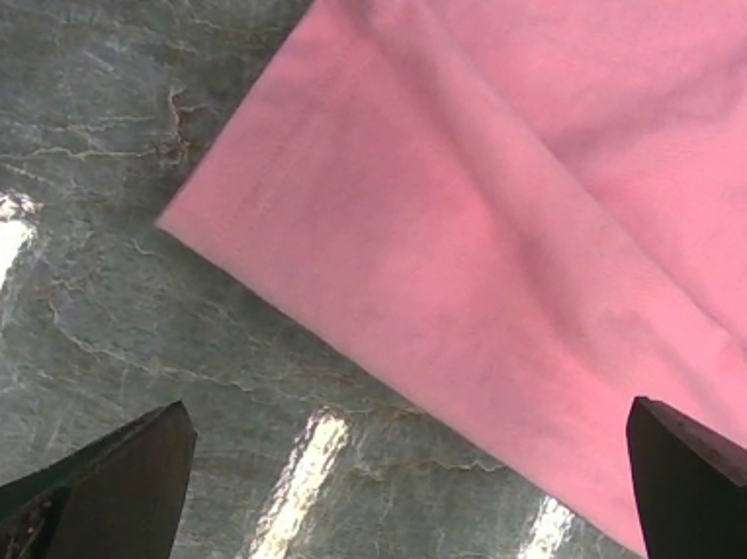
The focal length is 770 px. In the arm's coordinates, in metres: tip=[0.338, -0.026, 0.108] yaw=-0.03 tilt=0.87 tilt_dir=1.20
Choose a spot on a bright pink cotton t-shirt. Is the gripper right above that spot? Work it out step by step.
Bright pink cotton t-shirt: pixel (611, 129)
Where the gripper would land: (297, 364)
Offset right in the image ≈ 0.110 m
Offset up in the image ≈ 0.078 m
Image right, in the arm's axes = (cos(yaw), sin(yaw)) = (cos(-0.03), sin(-0.03)) = (1.000, -0.030)
Image up, in the arm's axes = (-sin(yaw), cos(yaw)) = (0.030, 1.000)
Move = offset right × image right + offset up × image up = 0.110 × (1.000, -0.030) + 0.078 × (0.030, 1.000) = (0.112, 0.075) m
Target = tip + move = (0.338, -0.026) + (0.112, 0.075) = (0.450, 0.049) m
Length of the move = √(0.112² + 0.075²) = 0.135 m
Lined up (within 0.02 m)? 0.135 ≥ 0.02, so no
